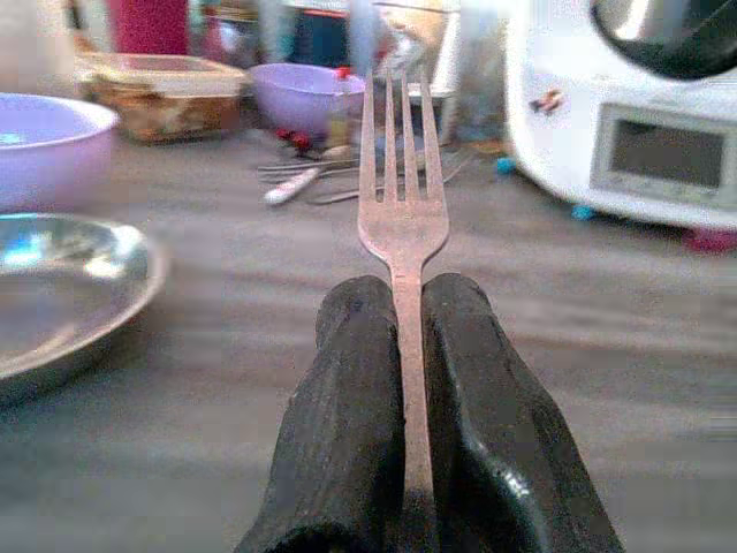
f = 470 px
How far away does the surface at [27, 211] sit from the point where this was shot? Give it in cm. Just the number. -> 24.6
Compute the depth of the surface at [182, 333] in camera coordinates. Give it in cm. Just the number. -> 21.1
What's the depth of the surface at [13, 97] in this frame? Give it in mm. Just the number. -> 323
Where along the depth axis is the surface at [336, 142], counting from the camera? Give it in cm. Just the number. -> 48.4
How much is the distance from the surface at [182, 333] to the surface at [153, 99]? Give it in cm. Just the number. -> 31.2
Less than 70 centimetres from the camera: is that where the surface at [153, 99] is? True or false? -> True.
